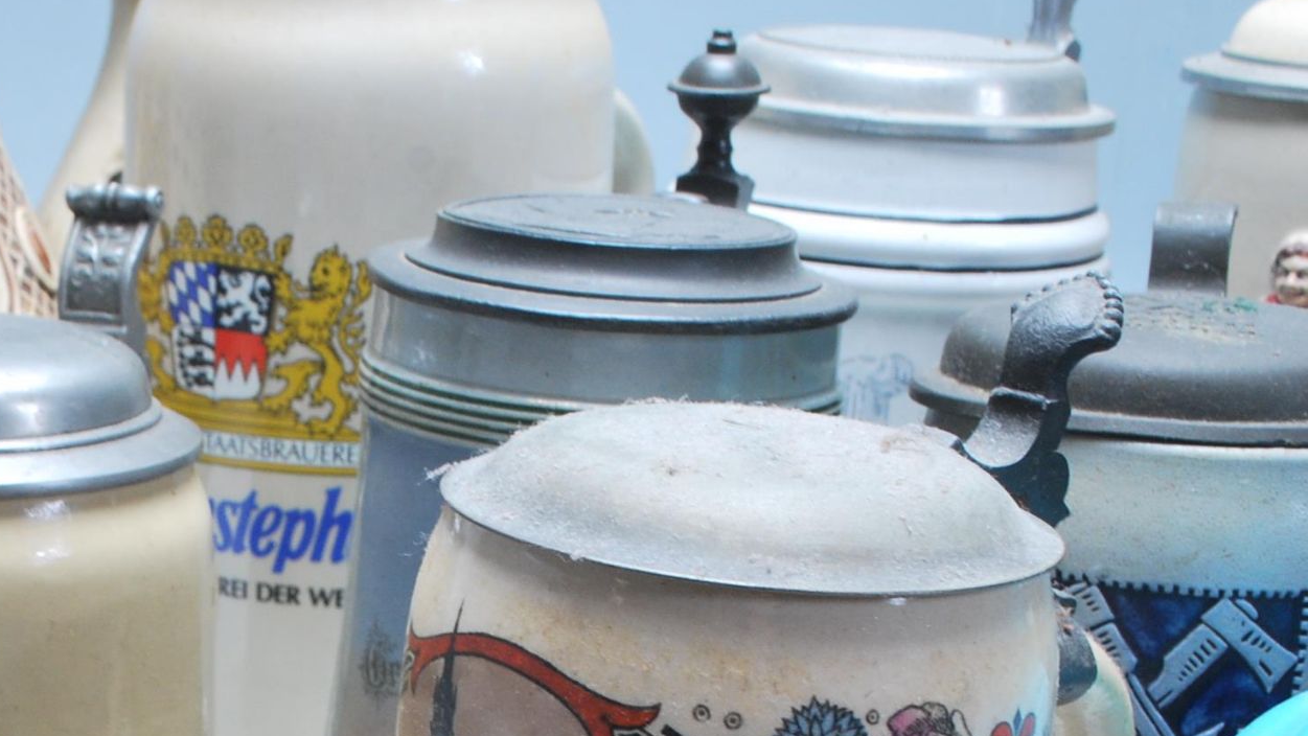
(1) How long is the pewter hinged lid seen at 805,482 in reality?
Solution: 0.084 m
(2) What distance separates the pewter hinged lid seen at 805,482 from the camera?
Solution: 0.559 m
